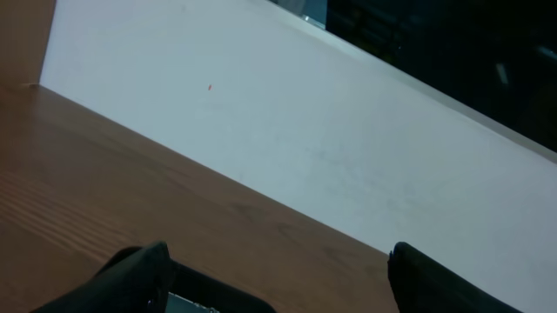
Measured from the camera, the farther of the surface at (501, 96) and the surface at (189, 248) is the surface at (501, 96).
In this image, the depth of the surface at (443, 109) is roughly 57.6 centimeters.
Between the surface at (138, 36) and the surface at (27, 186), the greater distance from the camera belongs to the surface at (138, 36).
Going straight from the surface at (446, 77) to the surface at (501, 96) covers 14.3 centimeters.
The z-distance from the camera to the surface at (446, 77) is 63.7 centimeters.
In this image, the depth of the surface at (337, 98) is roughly 58.6 centimeters.
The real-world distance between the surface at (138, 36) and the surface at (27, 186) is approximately 36.6 centimeters.
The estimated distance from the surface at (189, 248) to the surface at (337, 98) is 39.8 centimeters.
